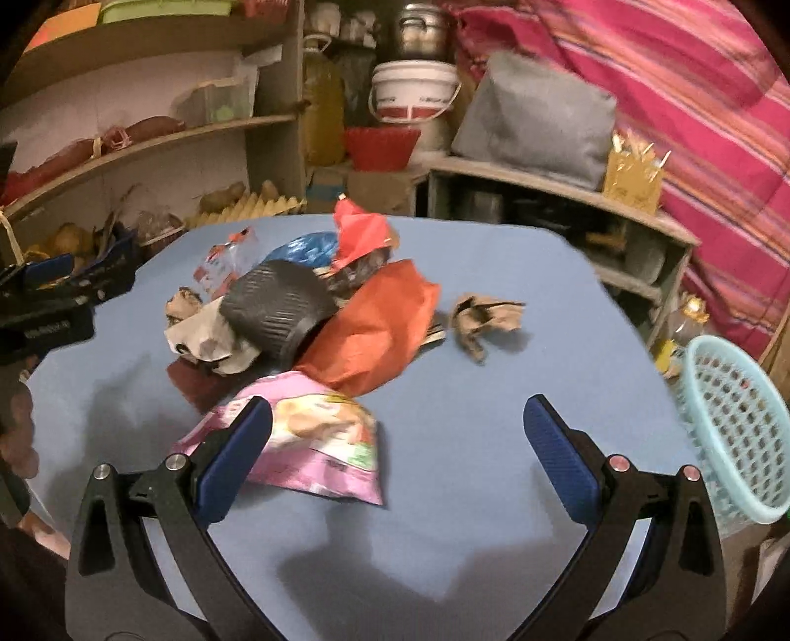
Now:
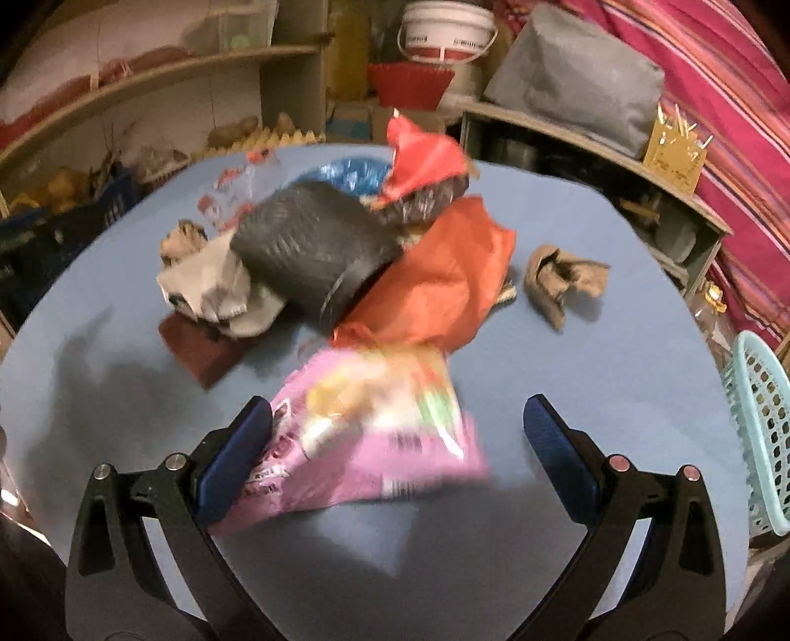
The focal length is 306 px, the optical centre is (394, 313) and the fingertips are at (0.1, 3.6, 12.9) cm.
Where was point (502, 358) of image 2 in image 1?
[424, 387]
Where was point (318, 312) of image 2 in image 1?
[278, 357]
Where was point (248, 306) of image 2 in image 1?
[232, 353]
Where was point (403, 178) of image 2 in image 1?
[346, 252]
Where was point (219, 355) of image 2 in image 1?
[212, 388]
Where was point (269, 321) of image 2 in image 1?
[248, 364]
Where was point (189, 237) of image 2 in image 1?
[188, 301]
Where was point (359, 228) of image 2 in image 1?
[306, 294]
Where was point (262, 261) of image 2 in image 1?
[240, 321]
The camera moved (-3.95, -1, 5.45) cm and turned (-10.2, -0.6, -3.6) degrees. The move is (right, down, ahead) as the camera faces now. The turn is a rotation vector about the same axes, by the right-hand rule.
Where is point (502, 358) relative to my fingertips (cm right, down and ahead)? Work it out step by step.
Same point in image 1: (424, 387)
Lens distortion: small
With the camera's turn undone = (424, 387) rotated by (10.2, 0.6, 3.6) degrees = (423, 333)
Shift in x = 423 - 502 = -79 px
Pixels from centre = 423 - 394 = 29 px
Depth = (focal length * move right - pixels from centre * move ahead) / shift = (306 * (-3.95) - 29 * 5.45) / (-79) = (-1208.7 - 158.05) / (-79) = -1366.75 / (-79) = 17.3 cm
Right of the camera: about 6.5 cm
Down from the camera: about 2.7 cm
From the fingertips = (right, down, depth) - fingertips = (6.5, 2.7, 17.3) - (0.1, 3.6, 12.9) = (6.4, -0.9, 4.4) cm
Between the fingers? no
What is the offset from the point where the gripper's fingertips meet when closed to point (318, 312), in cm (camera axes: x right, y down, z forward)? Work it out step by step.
Same point in image 1: (278, 357)
Lens distortion: too large to triangulate
Depth: about 14.0 cm
Right of the camera = (x - centre x) * depth / focal length = (318 - 394) * 14.0 / 306 = -3.5 cm
Down from the camera = (y - centre y) * depth / focal length = (312 - 313) * 14.0 / 306 = 0.0 cm
From the fingertips = (right, down, depth) - fingertips = (-3.5, 0.0, 14.0) - (0.1, 3.6, 12.9) = (-3.6, -3.6, 1.1) cm
Between the fingers? no
